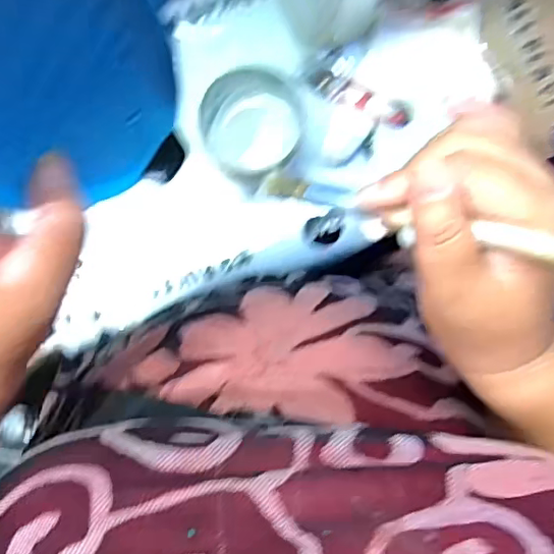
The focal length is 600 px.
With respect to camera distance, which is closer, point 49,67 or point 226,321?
point 49,67

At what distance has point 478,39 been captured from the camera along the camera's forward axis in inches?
20.26

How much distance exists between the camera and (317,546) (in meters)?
0.20

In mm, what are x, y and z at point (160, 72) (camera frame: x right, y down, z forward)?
(-46, -79, 237)

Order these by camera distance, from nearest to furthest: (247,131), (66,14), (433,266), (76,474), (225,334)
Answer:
(66,14) < (76,474) < (433,266) < (225,334) < (247,131)

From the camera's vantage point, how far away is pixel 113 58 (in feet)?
0.70

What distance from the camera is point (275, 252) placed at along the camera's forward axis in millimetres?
504

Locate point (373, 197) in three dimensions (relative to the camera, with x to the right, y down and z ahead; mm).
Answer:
(40, -33, 259)

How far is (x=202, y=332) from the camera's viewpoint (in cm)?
35.6

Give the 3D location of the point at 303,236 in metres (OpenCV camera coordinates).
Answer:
(0.021, -0.033, 0.507)

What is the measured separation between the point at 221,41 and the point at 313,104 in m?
0.10

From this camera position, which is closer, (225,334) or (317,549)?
(317,549)

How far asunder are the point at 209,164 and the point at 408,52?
19.0 cm

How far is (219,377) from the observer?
32.1 cm

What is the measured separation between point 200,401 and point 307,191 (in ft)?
0.40

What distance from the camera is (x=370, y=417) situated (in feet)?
1.00

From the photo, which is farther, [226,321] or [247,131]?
[247,131]

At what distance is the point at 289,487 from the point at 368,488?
30 mm

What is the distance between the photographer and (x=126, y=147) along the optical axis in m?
0.25

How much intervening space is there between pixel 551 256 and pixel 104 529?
0.19 meters

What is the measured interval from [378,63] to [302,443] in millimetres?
375

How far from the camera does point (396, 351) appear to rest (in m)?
0.34

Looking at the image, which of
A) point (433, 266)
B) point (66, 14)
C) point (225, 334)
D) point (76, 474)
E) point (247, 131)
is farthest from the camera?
point (247, 131)
